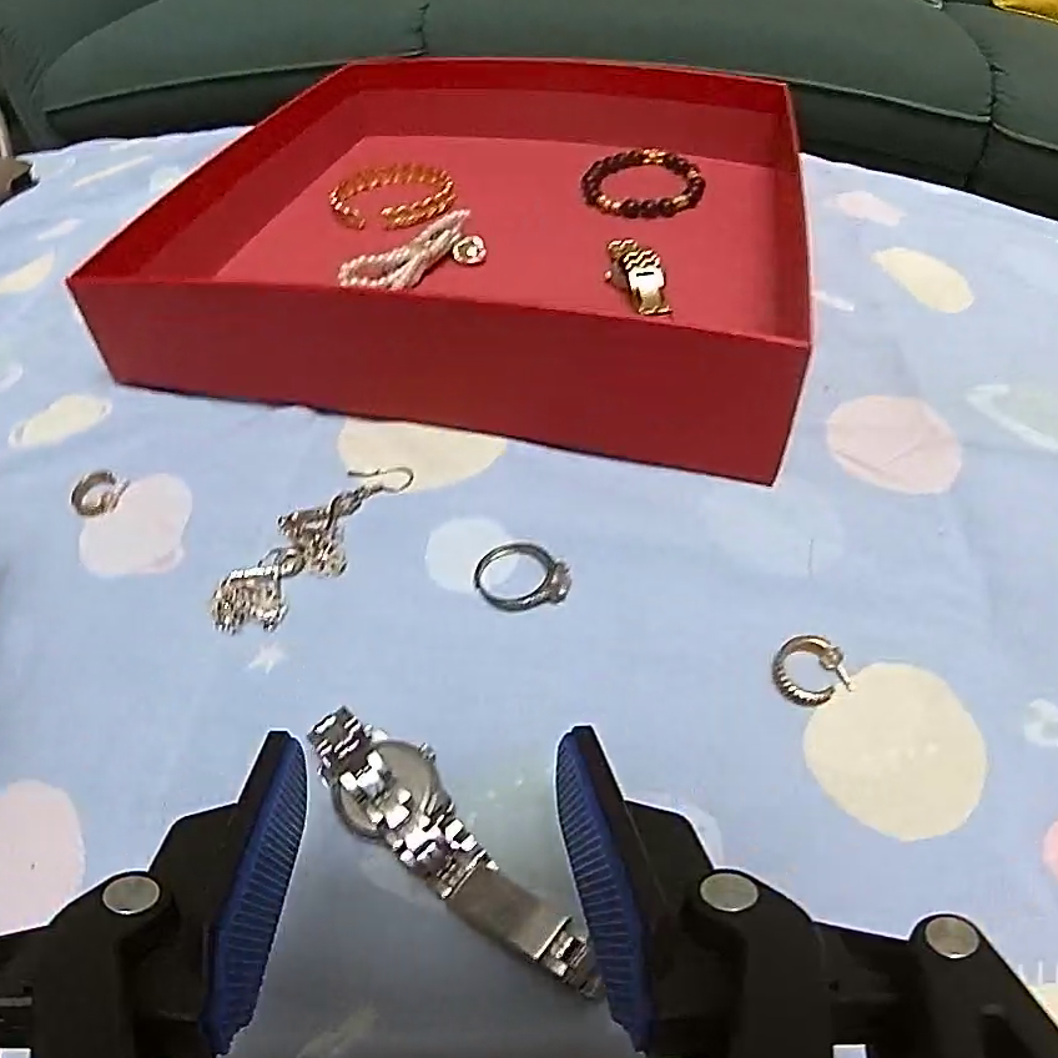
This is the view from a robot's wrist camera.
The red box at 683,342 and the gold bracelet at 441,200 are 0.196 meters apart.
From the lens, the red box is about 0.178 meters away.
